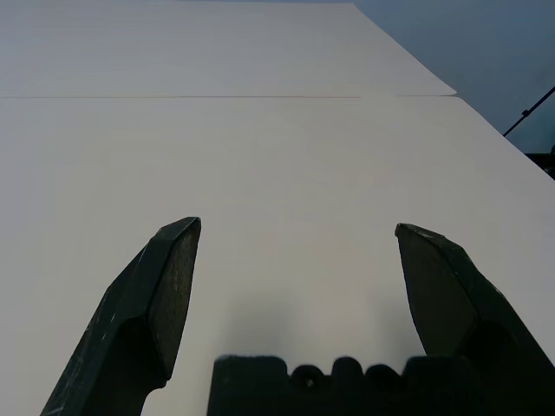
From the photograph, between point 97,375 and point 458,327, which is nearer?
point 97,375

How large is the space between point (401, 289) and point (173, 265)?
0.484 ft

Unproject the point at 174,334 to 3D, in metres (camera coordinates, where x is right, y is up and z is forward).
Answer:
(-0.025, -0.033, 0.088)

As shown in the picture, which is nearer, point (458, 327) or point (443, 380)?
point (443, 380)

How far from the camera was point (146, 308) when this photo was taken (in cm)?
7.0

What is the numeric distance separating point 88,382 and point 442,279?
85 mm

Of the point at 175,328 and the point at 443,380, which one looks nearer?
the point at 443,380

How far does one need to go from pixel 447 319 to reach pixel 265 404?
0.057 metres

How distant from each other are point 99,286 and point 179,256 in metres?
0.128

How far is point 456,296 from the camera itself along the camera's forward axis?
0.085m

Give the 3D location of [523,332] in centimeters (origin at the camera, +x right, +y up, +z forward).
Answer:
(5.3, -2.7, 7.2)

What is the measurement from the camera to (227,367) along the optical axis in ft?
0.204

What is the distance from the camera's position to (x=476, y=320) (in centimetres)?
7.7

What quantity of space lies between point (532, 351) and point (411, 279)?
1.71 inches

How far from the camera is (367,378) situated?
0.061 m

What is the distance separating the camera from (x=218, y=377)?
0.061 m

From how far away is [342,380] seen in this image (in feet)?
0.198

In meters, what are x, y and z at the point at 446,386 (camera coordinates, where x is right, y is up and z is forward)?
(0.030, -0.031, 0.059)

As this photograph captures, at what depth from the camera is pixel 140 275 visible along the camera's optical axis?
79 millimetres

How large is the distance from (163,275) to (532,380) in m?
0.080

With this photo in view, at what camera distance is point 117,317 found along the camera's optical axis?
6.9 cm
